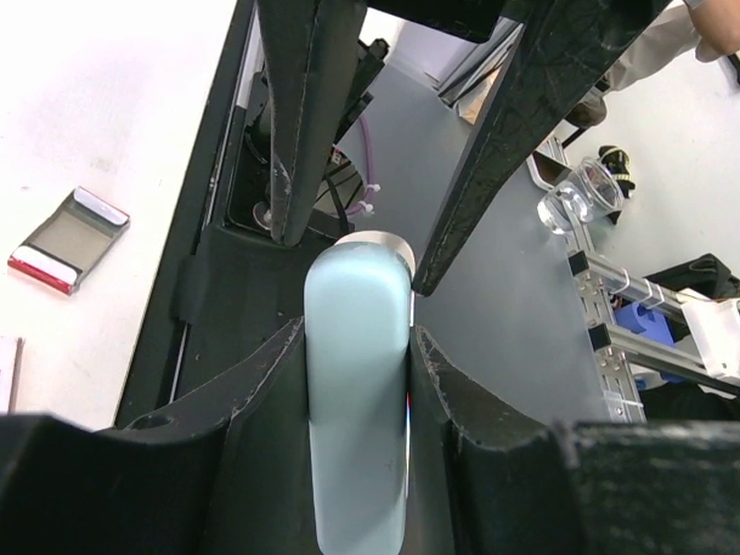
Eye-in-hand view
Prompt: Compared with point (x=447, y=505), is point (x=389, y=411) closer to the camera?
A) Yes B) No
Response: B

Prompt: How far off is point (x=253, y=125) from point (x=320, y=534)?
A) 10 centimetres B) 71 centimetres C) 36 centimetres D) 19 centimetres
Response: C

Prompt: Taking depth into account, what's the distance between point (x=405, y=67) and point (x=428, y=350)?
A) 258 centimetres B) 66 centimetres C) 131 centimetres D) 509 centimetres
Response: B

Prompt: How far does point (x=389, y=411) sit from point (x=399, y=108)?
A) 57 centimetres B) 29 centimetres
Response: A

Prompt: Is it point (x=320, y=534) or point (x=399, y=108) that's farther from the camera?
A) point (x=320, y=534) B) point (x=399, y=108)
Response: B

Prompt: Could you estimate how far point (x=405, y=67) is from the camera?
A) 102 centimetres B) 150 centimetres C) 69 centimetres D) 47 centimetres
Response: C

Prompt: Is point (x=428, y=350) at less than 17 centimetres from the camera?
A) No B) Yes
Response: B

